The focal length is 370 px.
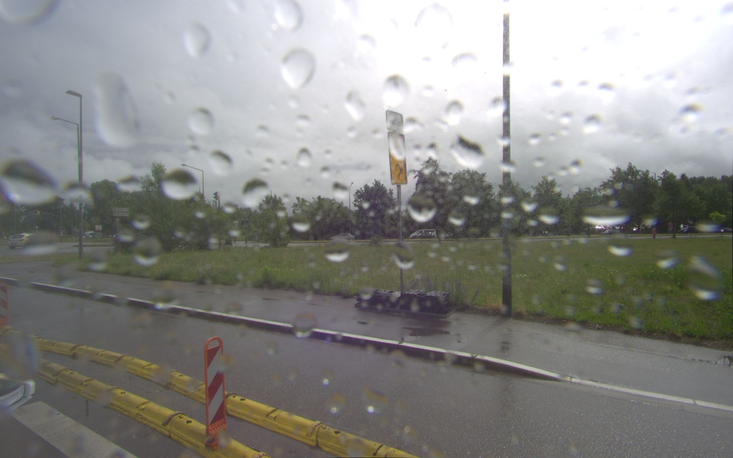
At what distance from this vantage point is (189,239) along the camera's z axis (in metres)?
26.6

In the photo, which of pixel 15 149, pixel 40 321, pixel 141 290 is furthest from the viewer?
pixel 15 149

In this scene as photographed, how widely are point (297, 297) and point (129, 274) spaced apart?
818cm

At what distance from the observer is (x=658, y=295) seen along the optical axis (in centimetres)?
746

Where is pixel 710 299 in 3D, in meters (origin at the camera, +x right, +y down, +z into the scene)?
(6.28, 1.12, 6.85)

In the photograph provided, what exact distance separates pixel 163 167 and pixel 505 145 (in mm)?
25783

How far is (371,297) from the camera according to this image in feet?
23.4

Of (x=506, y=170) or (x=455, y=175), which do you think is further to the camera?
(x=455, y=175)

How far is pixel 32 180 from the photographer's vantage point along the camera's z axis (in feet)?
67.1

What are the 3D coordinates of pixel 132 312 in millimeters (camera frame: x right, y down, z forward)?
(-4660, 1469, 7443)

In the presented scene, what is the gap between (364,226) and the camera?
7588 cm

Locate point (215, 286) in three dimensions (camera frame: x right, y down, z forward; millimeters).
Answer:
(-4080, 1305, 10099)

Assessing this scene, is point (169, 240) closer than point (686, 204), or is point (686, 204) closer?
point (169, 240)

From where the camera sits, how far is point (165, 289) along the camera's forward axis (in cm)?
982

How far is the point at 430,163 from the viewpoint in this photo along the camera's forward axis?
46278 mm

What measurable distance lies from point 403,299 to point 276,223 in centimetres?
2784

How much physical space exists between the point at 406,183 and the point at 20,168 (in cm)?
2330

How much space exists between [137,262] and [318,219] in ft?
172

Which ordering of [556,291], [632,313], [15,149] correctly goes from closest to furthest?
[632,313] → [556,291] → [15,149]

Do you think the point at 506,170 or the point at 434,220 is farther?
the point at 434,220

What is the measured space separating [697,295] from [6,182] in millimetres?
28536

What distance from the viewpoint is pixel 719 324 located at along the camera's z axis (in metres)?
5.46

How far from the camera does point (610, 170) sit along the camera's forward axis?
181 feet
